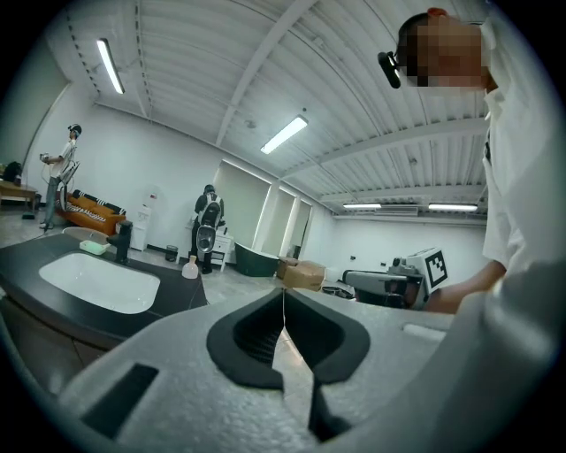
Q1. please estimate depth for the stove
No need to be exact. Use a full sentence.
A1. I don't see the stove anywhere in the frame.

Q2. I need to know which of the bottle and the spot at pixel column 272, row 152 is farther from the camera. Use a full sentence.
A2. When the bottle and the spot at pixel column 272, row 152 are compared by camera distance, the farther is the spot at pixel column 272, row 152.

